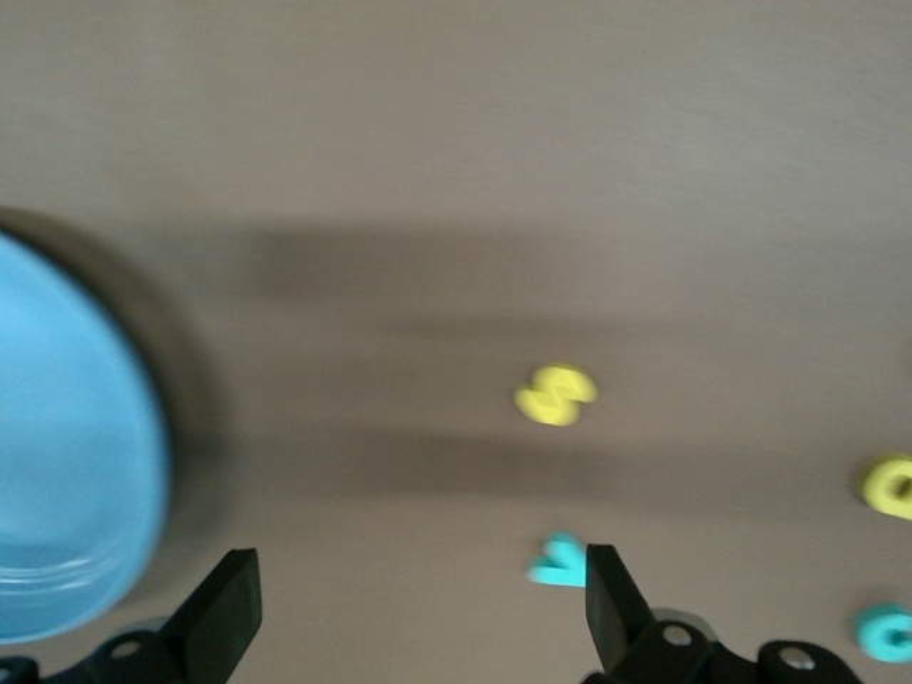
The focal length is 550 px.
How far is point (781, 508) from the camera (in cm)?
23.1
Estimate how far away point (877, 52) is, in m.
0.184
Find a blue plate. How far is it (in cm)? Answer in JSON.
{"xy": [83, 428], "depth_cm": 23.7}
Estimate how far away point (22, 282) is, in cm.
22.1
